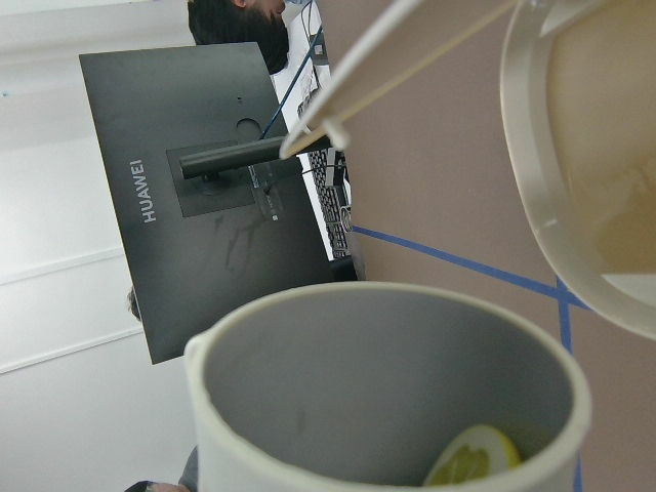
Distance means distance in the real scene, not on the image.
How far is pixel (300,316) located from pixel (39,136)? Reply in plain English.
roughly 2.594 m
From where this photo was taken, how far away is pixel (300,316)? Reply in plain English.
It's about 0.138 m away.
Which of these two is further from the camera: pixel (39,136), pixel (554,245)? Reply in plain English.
Pixel (39,136) is further away.
